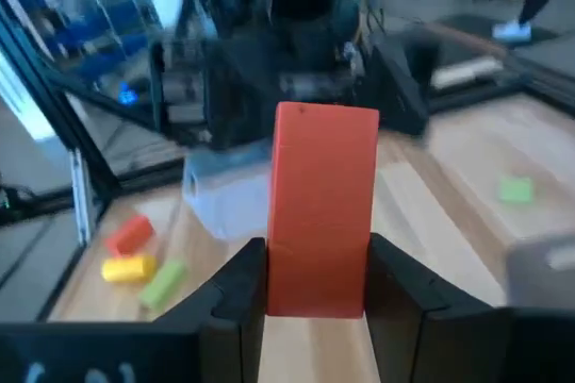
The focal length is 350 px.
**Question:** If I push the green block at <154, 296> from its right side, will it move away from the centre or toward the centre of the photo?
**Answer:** Away from the centre.

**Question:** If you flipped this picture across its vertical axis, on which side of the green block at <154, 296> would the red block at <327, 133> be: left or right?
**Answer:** Left.

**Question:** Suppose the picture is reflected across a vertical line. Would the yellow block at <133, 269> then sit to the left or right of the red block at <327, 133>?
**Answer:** Right.

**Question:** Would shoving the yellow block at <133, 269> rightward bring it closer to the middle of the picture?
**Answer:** Yes.

